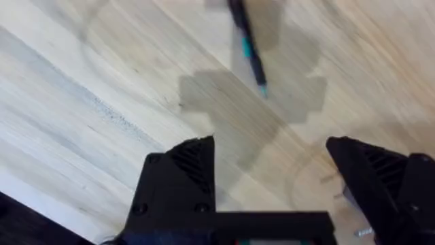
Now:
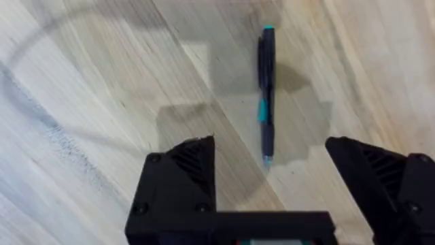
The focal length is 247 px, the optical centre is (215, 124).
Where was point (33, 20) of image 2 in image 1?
[59, 23]
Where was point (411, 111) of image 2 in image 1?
[398, 9]
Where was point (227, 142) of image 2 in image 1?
[225, 82]
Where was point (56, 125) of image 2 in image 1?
[96, 98]
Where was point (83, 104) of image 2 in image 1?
[109, 77]
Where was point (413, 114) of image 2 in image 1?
[401, 11]
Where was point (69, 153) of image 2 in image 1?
[111, 117]
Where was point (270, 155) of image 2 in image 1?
[264, 84]
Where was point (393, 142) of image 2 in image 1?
[386, 45]
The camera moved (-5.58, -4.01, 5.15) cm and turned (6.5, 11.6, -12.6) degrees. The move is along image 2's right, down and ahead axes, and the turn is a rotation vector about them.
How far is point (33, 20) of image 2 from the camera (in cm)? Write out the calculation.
Match in image 1: (59, 23)
Lens distortion: small
With the camera's turn undone = (59, 23) rotated by (-6.5, -11.6, 12.6) degrees = (17, 2)
Parallax in y = 2 - 20 = -18 px
Pixels from centre = 2 - 124 = -122 px
Depth = (focal length * move down - pixels from centre * move ahead) / parallax = (247 * (-4.01) - (-122) * 5.15) / (-18) = (-990.47 - (-628.3)) / (-18) = -362.17 / (-18) = 20.1 cm
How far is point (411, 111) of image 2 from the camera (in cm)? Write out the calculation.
Match in image 1: (398, 9)
Lens distortion: small
With the camera's turn undone = (398, 9) rotated by (-6.5, -11.6, 12.6) degrees = (340, 83)
Parallax in x = 340 - 411 = -71 px
Pixels from centre = 340 - 215 = 125 px
Depth = (focal length * move right - pixels from centre * move ahead) / parallax = (247 * (-5.58) - 125 * 5.15) / (-71) = (-1378.26 - 643.75) / (-71) = -2022.01 / (-71) = 28.5 cm
